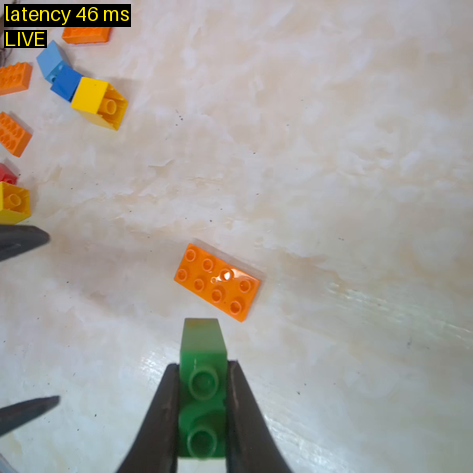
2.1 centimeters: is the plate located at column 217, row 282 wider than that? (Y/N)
Y

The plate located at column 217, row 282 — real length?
I'd say 6 centimeters.

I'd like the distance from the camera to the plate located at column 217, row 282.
That's 20 centimeters.

